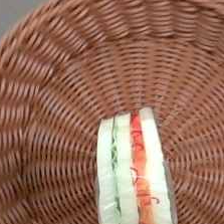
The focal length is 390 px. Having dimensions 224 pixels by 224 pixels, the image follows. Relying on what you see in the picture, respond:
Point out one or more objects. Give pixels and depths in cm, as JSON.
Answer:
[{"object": "basket", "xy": [26, 119], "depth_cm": 35.3}, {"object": "sandwich", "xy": [138, 209], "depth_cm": 26.0}]

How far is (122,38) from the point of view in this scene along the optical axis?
0.347 meters

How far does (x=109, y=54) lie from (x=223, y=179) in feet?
0.485

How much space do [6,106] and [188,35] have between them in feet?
0.534

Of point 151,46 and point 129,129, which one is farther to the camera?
point 151,46

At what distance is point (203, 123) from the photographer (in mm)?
335

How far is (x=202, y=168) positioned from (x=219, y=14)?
12.8 cm

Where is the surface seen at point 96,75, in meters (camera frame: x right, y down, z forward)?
(-0.013, -0.030, 0.346)

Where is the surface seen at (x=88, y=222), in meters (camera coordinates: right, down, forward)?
(-0.021, 0.099, 0.345)

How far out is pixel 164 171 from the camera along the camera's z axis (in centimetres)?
28.1

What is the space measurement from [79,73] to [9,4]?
0.089m

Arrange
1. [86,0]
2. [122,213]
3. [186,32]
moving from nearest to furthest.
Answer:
[122,213] → [86,0] → [186,32]

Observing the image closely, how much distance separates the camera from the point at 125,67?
34.3 centimetres

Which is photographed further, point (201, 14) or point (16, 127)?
point (16, 127)

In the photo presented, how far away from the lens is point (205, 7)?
0.301 m

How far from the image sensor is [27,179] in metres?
0.356

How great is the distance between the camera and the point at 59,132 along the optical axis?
0.349 metres

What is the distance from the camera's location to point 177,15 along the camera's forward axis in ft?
1.048
